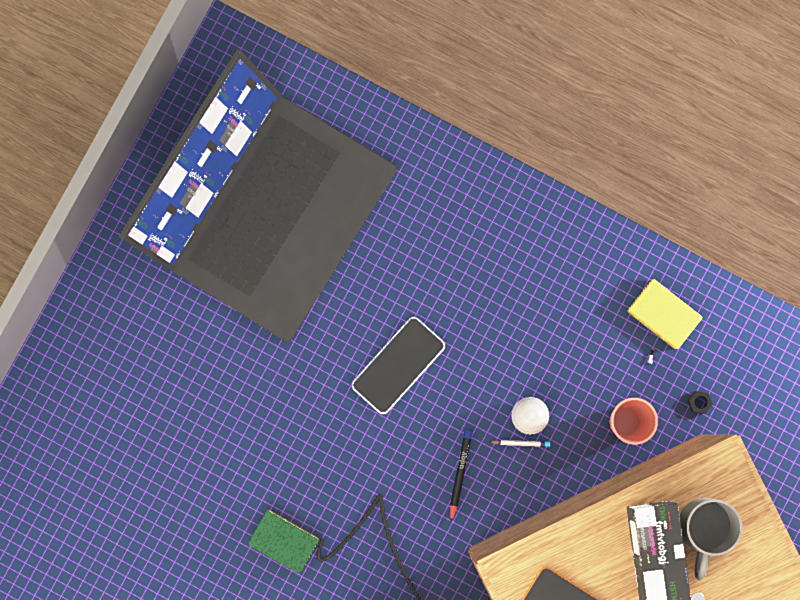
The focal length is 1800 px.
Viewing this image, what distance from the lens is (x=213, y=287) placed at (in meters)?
2.770

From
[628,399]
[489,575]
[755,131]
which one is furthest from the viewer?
[755,131]

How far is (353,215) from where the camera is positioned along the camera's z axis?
2.778 m

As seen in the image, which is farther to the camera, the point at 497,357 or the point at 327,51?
the point at 327,51

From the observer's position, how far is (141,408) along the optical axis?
2768mm

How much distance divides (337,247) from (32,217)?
1126mm

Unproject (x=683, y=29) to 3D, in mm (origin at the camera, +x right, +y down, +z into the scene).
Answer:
(586, -559, 3717)

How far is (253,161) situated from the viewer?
2783mm

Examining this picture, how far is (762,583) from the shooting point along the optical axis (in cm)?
245.7

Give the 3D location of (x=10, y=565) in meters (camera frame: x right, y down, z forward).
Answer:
(-0.596, 0.406, 2.749)

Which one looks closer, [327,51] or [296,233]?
[296,233]

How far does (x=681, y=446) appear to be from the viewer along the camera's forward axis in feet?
8.897

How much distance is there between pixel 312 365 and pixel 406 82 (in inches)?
43.07

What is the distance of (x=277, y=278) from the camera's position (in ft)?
9.091

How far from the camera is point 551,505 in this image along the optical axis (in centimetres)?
275.8

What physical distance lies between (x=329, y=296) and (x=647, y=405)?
516mm

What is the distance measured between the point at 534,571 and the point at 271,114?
0.832m
